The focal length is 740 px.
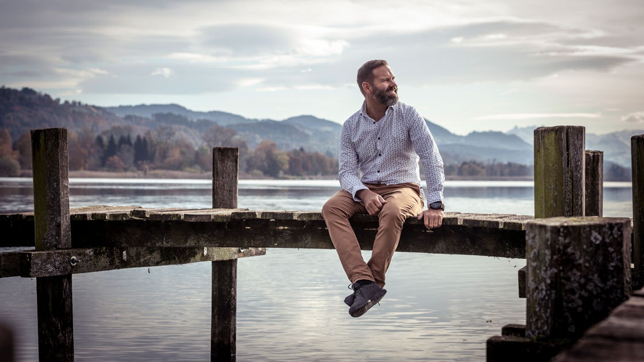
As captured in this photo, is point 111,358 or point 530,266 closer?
point 530,266

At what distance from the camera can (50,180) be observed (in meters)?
7.27

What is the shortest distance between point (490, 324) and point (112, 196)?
160ft

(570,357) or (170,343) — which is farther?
(170,343)

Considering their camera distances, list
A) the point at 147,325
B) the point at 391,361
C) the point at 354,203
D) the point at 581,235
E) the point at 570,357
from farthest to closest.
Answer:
the point at 147,325, the point at 391,361, the point at 354,203, the point at 581,235, the point at 570,357

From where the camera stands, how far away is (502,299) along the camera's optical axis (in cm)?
1716

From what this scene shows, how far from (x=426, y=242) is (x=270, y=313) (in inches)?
354

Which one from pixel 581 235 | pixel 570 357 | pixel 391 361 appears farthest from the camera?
pixel 391 361

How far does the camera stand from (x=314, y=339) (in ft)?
39.2

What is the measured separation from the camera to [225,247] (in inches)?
354

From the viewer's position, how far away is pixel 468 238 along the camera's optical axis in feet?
21.0

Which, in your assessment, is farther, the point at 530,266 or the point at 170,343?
the point at 170,343

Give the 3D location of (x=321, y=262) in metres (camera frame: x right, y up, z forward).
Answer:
(-0.03, -2.71, 24.55)

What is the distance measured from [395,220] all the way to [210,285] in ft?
45.7

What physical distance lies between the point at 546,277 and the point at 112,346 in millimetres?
9656

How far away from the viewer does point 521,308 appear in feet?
51.3

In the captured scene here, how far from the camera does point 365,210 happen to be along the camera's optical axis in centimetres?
608

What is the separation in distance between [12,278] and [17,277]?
58 centimetres

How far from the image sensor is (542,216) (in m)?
5.63

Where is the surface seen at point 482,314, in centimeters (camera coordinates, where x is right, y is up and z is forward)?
(328, -271, 1511)

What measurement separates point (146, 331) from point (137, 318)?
1.84 metres

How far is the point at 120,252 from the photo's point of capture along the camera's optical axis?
7828mm

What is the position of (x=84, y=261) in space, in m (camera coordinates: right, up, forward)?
(-2.39, -0.81, 7.45)
